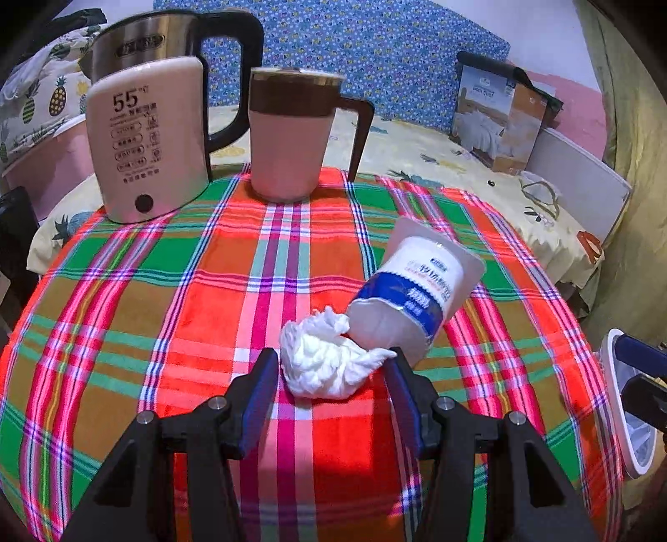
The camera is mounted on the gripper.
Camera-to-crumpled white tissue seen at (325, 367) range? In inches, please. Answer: ~4.1 inches.
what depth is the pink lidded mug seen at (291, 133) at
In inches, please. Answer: ~7.7 inches.
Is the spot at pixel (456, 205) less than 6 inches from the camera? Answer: No.
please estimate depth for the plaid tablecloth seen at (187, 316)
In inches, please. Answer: ~5.6 inches.
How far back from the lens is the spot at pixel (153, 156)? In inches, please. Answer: ~6.8 inches.
